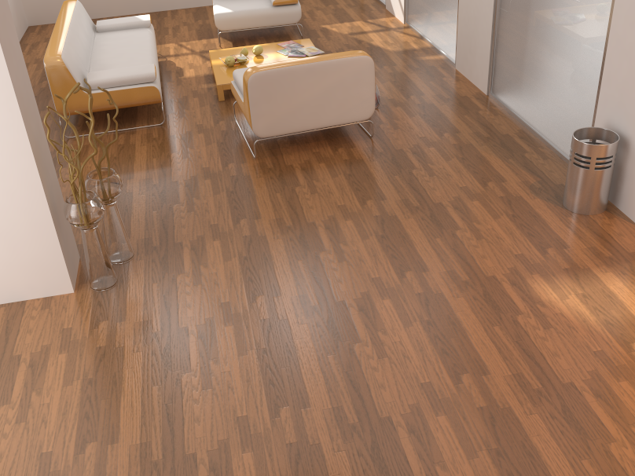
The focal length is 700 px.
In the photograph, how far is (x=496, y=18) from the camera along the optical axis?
5.37 m

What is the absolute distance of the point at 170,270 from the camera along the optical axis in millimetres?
3863

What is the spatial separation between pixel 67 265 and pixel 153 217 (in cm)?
80

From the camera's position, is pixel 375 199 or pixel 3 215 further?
pixel 375 199

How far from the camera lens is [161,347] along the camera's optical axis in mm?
3322

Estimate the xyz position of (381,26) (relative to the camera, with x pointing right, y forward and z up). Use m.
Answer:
(0.70, 7.60, 2.32)

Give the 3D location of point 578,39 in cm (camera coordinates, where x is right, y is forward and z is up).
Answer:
(161, 432, 122)

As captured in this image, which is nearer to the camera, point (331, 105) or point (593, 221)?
point (593, 221)

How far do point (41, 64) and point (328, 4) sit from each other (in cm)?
348

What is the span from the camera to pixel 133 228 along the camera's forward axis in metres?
4.27

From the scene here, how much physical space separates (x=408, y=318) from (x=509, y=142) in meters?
2.12

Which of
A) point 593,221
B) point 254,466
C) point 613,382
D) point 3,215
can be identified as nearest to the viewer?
point 254,466

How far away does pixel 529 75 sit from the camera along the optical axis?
197 inches

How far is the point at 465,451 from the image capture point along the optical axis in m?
2.72

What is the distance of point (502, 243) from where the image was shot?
391cm

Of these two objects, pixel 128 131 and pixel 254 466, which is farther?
pixel 128 131

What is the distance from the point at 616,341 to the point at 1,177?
2978 millimetres

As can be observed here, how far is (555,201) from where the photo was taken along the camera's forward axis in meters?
4.26

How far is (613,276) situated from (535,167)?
1.24m

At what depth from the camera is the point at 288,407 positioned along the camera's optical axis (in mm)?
2961

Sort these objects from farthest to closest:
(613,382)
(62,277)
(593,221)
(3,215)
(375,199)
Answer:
(375,199) → (593,221) → (62,277) → (3,215) → (613,382)

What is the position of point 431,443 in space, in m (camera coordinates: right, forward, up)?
(0.45, 2.76, -0.81)

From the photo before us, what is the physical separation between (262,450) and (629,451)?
4.60ft
